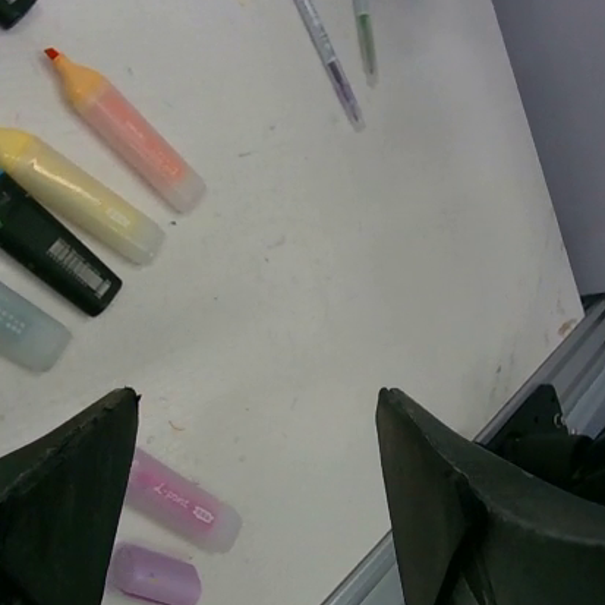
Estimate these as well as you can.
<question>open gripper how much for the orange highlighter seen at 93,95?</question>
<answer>2.3 centimeters</answer>
